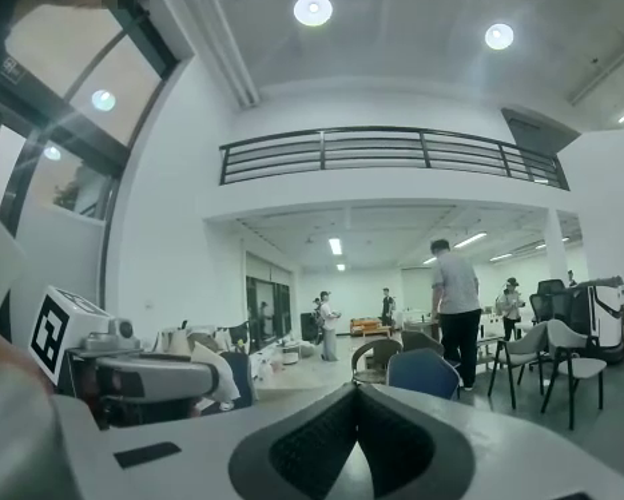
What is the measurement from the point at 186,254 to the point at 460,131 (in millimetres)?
4748

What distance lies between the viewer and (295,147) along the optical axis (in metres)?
3.08

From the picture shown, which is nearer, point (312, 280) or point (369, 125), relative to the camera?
point (369, 125)

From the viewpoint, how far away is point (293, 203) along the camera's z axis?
2639 millimetres

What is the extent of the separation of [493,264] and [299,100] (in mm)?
7850

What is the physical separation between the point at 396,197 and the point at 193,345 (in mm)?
2769

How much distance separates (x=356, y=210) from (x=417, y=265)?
3.63 m

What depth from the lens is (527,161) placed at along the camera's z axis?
2498 mm

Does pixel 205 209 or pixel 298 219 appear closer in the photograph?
pixel 205 209

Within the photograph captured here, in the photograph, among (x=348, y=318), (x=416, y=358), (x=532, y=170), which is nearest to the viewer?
(x=416, y=358)

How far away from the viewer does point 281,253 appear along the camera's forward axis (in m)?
5.68

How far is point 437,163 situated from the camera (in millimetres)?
2704

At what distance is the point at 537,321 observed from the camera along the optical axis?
1.39 metres

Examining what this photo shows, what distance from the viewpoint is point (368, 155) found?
2.87 metres

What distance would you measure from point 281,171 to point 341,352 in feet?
14.49

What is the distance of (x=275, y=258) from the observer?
17.589 feet

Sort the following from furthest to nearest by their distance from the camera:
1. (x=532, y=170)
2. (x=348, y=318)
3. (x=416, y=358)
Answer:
1. (x=348, y=318)
2. (x=532, y=170)
3. (x=416, y=358)

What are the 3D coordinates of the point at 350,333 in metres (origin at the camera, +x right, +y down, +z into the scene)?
(1.135, 2.563, 5.783)

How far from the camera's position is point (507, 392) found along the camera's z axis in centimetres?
116.4

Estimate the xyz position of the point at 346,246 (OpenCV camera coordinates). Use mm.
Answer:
(874, -95, 5128)

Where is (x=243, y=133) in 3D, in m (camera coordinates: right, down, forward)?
(-1.266, -2.090, 3.500)

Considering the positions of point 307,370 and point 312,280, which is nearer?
point 307,370

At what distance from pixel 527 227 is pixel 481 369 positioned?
3618mm
